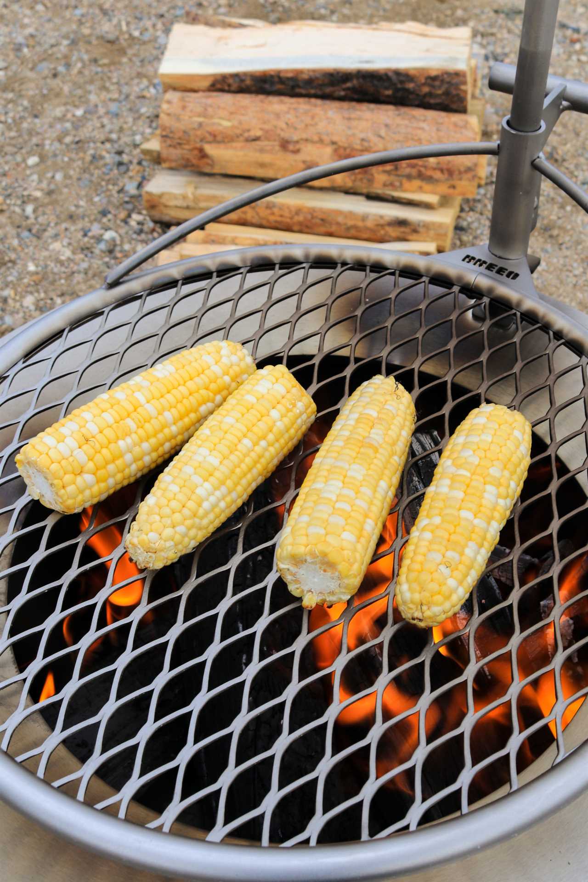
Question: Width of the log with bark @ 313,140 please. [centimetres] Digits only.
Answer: 10.6

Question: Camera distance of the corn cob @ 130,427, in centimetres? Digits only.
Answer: 85.1

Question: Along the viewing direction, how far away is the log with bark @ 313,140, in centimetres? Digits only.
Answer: 148.5

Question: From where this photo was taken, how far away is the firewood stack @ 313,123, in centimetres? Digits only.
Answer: 148.3

